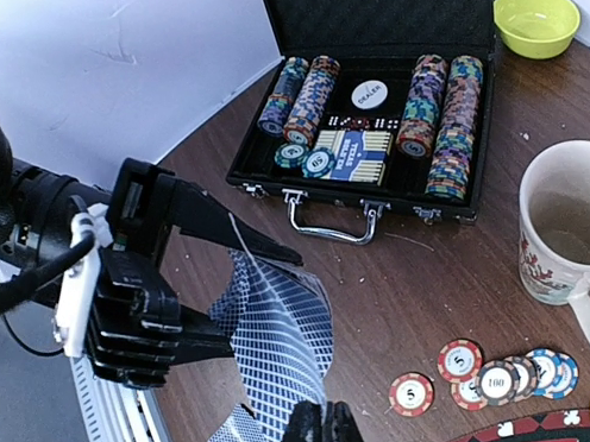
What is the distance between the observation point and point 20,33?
1.435 feet

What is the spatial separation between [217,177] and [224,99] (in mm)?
204

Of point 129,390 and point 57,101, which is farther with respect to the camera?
point 57,101

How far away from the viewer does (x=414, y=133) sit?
0.39m

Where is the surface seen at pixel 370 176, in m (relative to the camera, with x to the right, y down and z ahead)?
(0.078, -0.046, 0.410)

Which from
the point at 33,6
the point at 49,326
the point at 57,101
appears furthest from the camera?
the point at 49,326

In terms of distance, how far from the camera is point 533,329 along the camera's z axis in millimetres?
308

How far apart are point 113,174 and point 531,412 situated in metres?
0.71

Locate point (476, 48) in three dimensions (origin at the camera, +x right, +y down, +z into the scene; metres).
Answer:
(0.211, -0.201, 0.408)

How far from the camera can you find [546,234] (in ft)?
1.04

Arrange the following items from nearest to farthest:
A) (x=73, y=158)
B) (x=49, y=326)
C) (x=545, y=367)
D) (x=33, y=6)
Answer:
1. (x=545, y=367)
2. (x=33, y=6)
3. (x=49, y=326)
4. (x=73, y=158)

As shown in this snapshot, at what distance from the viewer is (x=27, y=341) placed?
0.59m

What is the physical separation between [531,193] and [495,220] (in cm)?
12.5

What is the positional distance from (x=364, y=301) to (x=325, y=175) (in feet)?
0.47

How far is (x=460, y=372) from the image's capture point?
0.32 meters

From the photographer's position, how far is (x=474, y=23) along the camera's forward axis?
39.4 cm

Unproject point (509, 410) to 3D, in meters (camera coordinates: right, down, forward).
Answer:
(0.181, 0.166, 0.287)

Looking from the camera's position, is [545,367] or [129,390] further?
[129,390]

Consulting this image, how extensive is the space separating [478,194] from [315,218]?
181 millimetres

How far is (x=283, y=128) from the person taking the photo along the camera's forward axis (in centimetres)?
50.0

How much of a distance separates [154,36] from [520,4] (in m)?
0.52

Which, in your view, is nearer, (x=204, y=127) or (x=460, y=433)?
(x=460, y=433)

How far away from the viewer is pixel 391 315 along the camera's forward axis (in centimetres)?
37.2
